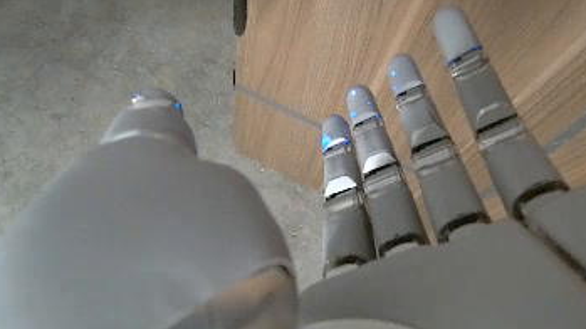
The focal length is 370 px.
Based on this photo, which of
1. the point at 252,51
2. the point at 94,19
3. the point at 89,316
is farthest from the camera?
the point at 94,19

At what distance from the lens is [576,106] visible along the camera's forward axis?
0.42 metres

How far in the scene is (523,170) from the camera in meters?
0.09

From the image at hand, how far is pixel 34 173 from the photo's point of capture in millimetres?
841

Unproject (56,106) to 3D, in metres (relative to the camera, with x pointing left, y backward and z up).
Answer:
(0.503, -0.900, 0.116)

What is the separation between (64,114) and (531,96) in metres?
0.91

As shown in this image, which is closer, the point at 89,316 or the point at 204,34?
the point at 89,316

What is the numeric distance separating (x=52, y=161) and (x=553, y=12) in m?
0.92

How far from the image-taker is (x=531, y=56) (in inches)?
15.69

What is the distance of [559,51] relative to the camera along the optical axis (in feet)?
1.24

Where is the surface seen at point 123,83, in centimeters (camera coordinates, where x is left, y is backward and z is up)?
(38.3, -93.7, 17.4)

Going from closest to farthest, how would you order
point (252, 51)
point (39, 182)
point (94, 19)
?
1. point (252, 51)
2. point (39, 182)
3. point (94, 19)

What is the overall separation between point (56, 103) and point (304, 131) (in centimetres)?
57.2

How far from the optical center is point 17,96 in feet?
2.96

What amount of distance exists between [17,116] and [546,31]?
3.251ft

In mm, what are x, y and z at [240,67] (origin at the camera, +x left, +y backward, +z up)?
(81, -645, 149)

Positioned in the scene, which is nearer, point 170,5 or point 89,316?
point 89,316

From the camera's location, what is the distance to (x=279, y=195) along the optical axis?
0.88 metres

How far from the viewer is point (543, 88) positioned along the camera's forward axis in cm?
42.1

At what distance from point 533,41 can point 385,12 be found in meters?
0.17

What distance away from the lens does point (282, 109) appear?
2.253 ft

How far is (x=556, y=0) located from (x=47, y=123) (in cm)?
95.1

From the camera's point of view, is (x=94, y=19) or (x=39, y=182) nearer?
(x=39, y=182)
